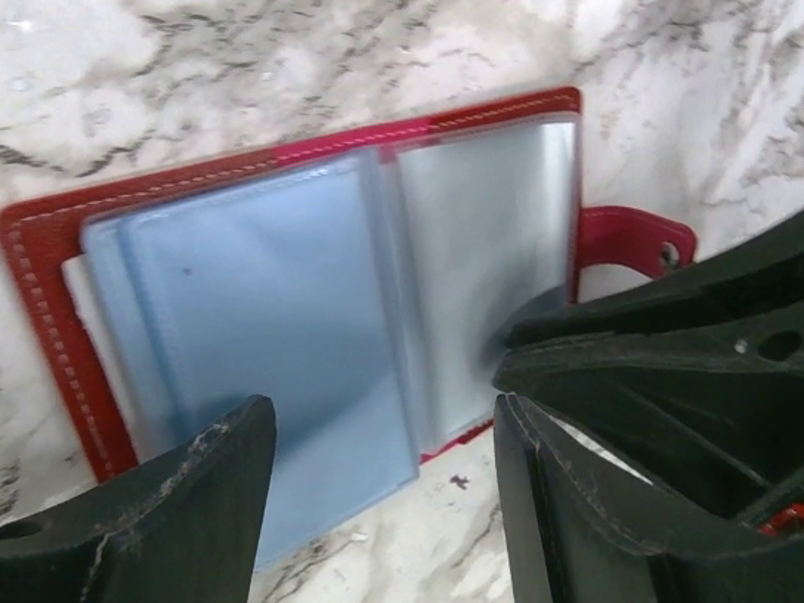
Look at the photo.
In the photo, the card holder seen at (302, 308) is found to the left of the gripper.
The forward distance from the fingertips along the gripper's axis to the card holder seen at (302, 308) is 2.0 cm.
